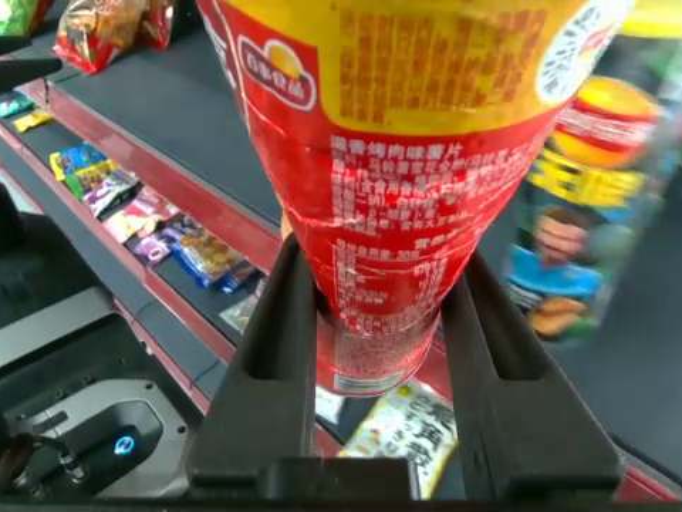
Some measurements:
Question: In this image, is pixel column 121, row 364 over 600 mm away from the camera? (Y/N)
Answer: N

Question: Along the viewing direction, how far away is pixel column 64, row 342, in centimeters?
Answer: 44.1

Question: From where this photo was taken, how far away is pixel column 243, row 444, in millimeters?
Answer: 73

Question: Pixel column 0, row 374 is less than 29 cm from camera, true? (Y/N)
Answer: N

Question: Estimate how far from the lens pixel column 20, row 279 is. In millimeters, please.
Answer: 475

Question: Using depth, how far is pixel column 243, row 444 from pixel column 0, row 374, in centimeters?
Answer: 44.6

